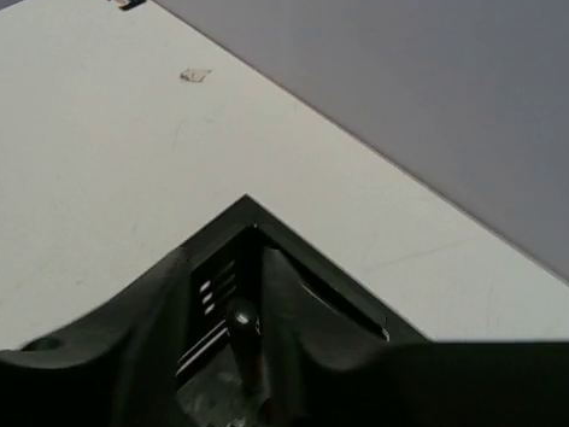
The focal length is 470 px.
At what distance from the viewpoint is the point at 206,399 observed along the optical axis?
272 millimetres

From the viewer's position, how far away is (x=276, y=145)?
42.3 cm

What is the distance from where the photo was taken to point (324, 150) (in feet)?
1.38

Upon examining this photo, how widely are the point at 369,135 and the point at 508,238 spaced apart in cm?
13.7

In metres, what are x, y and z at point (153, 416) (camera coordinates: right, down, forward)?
(-0.025, 0.038, 0.087)

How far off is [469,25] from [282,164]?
0.18m

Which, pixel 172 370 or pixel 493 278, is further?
pixel 493 278

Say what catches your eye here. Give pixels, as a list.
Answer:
- dark pencil tube [245, 335]

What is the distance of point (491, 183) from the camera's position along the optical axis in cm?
35.4

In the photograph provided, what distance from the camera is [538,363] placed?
0.114 ft

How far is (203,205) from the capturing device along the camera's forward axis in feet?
1.25

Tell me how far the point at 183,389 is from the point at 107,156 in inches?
8.90

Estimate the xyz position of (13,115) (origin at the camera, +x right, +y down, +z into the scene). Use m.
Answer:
(-0.264, -0.096, 0.437)

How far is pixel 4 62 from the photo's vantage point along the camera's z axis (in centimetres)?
48.5

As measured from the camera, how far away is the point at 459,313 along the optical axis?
1.095ft

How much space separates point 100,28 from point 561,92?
1.533 ft

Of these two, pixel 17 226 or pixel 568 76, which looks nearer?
pixel 568 76

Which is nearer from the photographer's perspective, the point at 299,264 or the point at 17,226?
the point at 299,264
